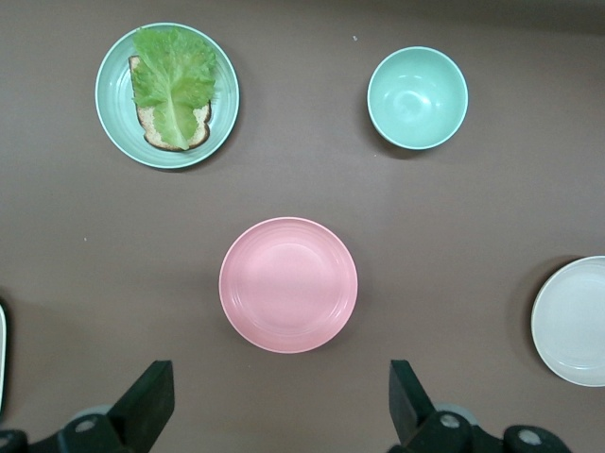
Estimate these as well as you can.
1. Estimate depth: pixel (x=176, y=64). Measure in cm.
49 cm
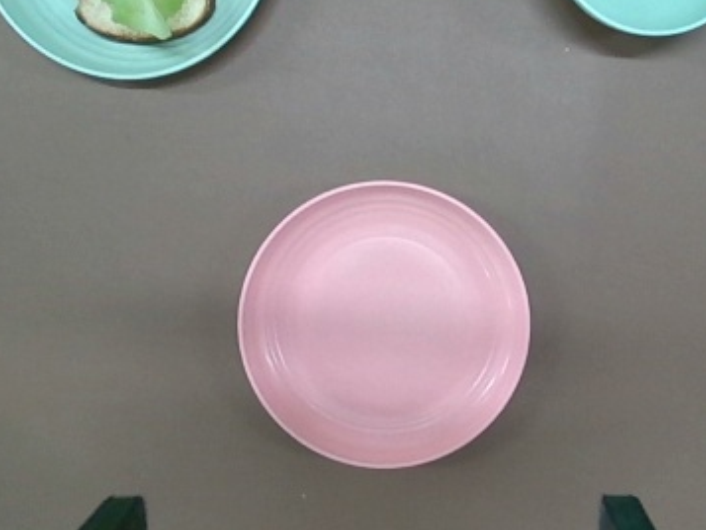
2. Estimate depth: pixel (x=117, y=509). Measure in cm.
15 cm
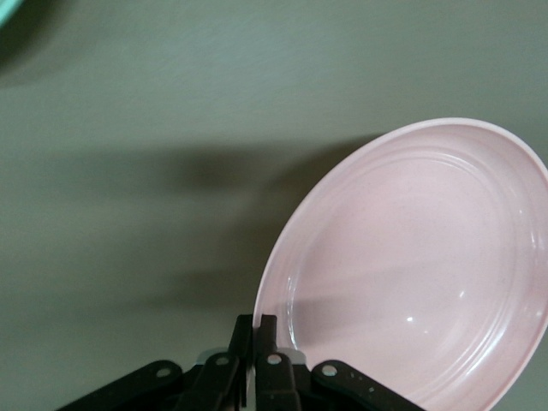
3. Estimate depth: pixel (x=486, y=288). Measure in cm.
21 cm
